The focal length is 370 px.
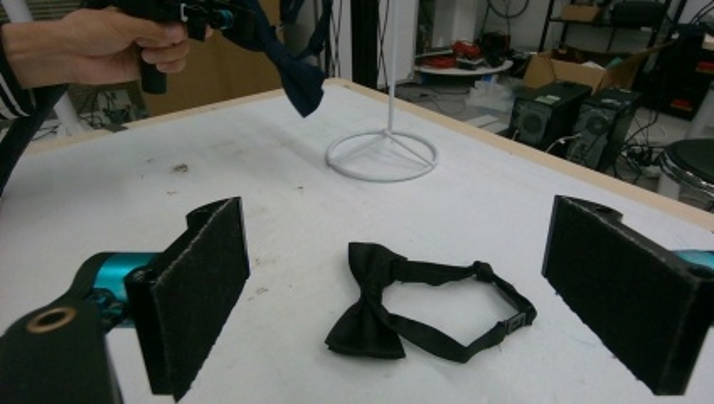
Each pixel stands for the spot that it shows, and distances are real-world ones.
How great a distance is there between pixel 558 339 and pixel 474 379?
66mm

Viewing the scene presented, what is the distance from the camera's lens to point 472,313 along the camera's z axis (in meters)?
0.251

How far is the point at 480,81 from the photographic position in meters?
2.689

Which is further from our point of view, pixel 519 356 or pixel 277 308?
pixel 277 308

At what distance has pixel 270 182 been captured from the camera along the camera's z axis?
40.4 centimetres

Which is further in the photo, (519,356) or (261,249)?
(261,249)

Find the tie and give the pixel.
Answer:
[371, 310]

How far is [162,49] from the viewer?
1.103 feet

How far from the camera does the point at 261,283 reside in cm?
27.8

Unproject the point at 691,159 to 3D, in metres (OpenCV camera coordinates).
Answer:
(0.830, -0.105, 0.904)

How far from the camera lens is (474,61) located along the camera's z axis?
283.4 cm

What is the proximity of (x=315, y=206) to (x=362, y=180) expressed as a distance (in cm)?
6.8

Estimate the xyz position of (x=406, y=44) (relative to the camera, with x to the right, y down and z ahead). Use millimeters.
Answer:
(334, -1063, 2479)

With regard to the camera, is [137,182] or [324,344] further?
[137,182]

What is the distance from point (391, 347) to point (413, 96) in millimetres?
2645

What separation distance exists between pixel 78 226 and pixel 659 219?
0.544 m

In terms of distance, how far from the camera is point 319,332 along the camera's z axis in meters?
0.241

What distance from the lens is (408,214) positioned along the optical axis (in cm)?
34.9
